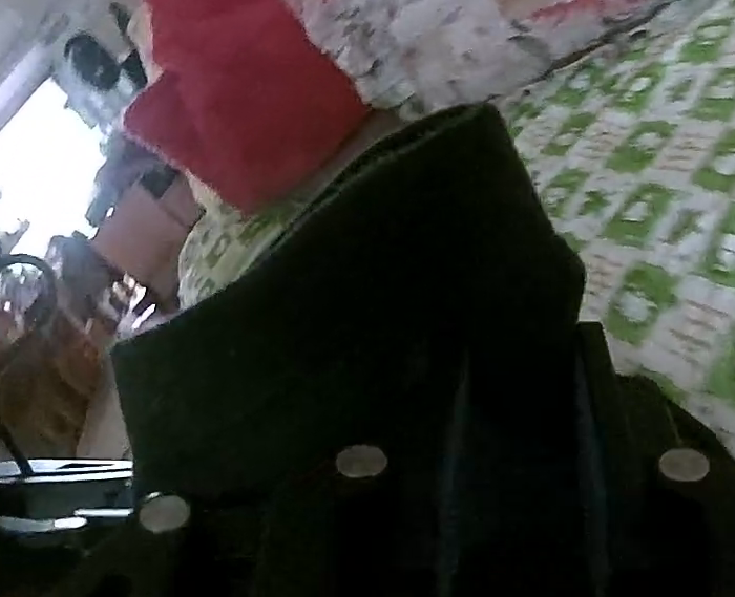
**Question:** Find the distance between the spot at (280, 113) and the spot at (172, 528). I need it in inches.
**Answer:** Roughly 22.3 in.

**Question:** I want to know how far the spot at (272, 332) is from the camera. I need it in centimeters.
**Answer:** 13.9 cm or so.

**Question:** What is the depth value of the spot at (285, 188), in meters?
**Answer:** Depth: 0.664 m.

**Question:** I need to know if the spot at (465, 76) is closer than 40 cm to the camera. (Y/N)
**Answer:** N

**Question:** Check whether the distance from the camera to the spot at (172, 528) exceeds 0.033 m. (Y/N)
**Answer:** Y

